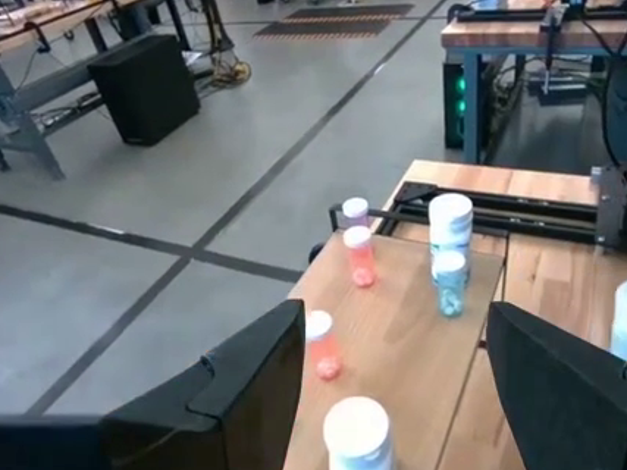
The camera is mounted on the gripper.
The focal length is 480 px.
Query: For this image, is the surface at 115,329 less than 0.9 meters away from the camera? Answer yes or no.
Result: No
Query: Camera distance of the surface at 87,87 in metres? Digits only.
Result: 3.58
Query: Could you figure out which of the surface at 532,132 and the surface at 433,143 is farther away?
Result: surface at 433,143
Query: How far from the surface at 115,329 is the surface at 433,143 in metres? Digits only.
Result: 1.84
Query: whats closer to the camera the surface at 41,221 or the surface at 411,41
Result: surface at 41,221
